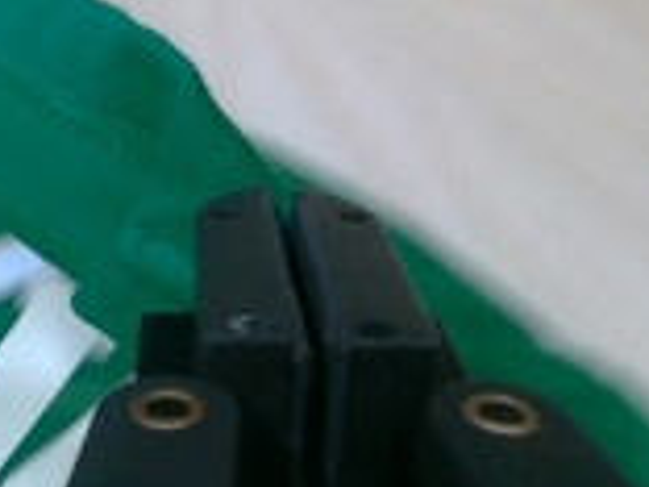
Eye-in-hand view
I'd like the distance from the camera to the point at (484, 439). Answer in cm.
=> About 6.9 cm from the camera.
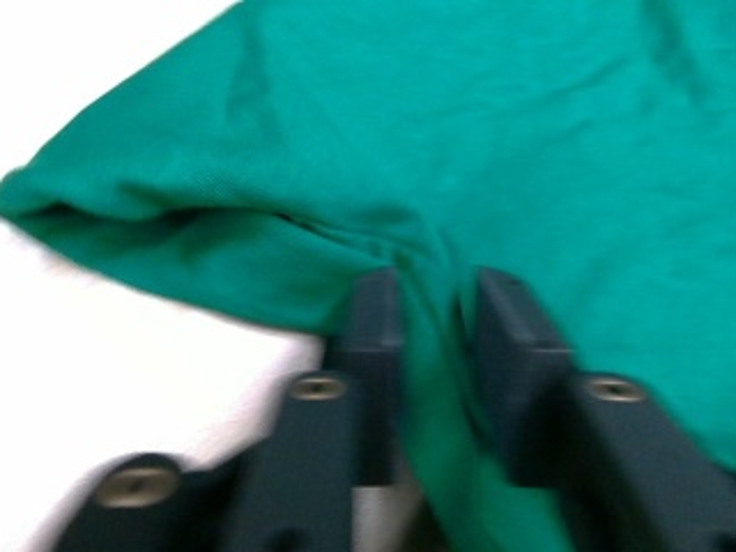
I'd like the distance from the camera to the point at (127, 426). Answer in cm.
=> About 10.2 cm from the camera.
